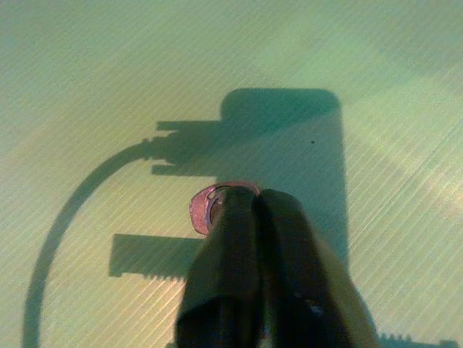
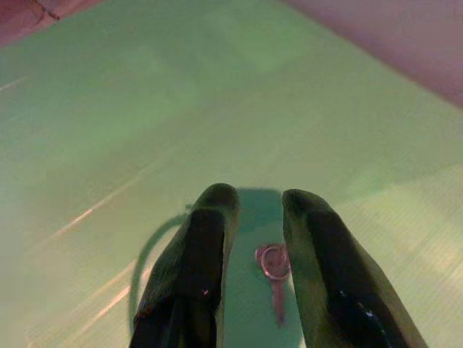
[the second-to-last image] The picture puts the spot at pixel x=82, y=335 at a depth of 0.114 metres.
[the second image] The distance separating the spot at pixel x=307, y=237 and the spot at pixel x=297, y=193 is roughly 0.024 metres.
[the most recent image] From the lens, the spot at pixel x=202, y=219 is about 0.075 metres away.
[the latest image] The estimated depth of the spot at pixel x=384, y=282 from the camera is 0.064 metres.
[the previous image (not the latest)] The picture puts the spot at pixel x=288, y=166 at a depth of 0.125 metres.
